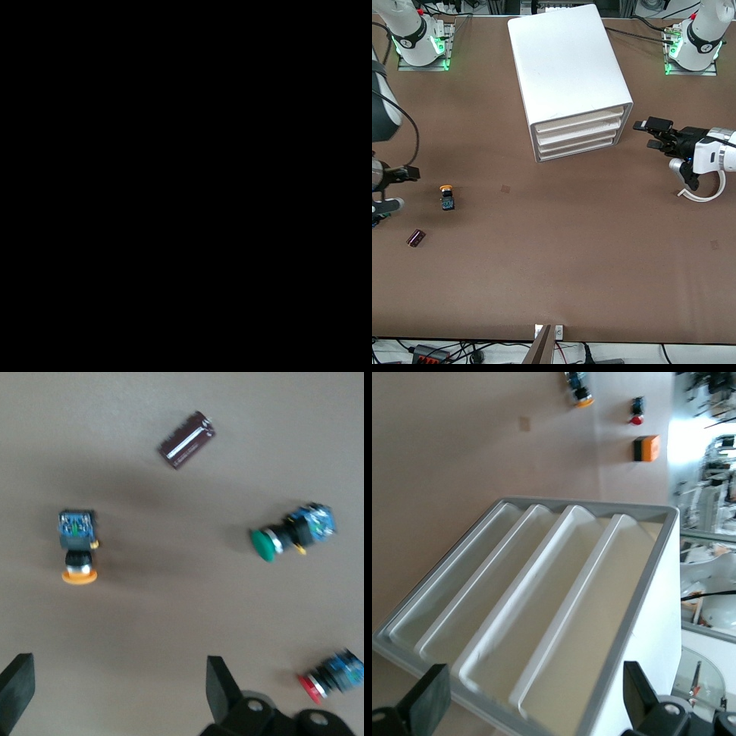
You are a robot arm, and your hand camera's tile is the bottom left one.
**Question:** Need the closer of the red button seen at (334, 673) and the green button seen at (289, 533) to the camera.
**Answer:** the green button

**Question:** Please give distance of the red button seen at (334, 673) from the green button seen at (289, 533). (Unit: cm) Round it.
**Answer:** 21 centimeters

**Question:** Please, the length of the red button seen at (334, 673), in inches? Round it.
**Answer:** 3 inches

